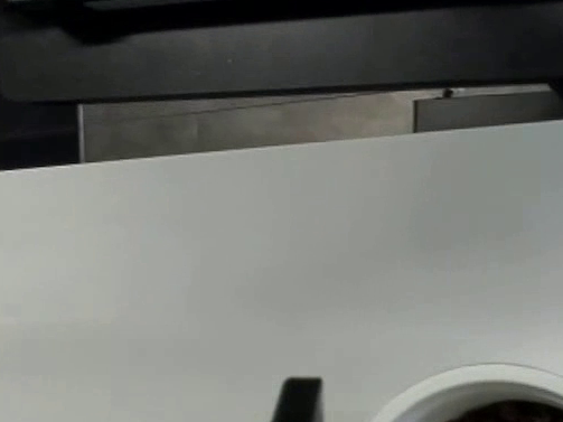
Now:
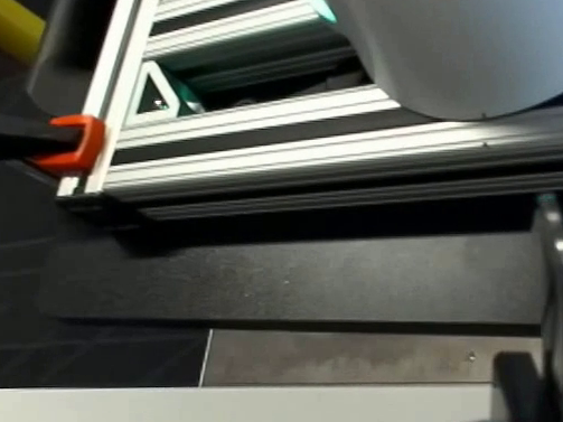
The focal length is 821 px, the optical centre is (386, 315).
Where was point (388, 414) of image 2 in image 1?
[336, 159]
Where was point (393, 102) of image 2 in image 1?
out of view
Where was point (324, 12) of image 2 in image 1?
out of view
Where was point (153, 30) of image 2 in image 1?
out of view
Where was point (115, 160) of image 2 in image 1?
out of view
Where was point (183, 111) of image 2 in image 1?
out of view
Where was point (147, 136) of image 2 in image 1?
out of view
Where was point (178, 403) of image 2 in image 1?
[173, 166]
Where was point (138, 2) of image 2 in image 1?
out of view
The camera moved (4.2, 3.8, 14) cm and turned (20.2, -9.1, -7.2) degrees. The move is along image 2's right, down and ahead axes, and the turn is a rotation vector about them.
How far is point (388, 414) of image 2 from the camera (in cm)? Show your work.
Same point in image 1: (336, 159)
Lens distortion: small
With the camera's turn undone = (336, 159) rotated by (-20.2, 9.1, 7.2) degrees = (469, 455)
Parallax in x = 469 - 388 = 81 px
Pixels from centre = 469 - 386 = 83 px
Depth = (focal length · move right - pixels from centre · move ahead) / parallax = (821 · 4.2 - 83 · 14) / 81 = (3448.2 - 1162) / 81 = 2286.2 / 81 = 28.2 cm
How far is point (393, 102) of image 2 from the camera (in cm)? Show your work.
Same point in image 1: out of view, so can't triangulate
Estimated depth ≈ 33.2 cm
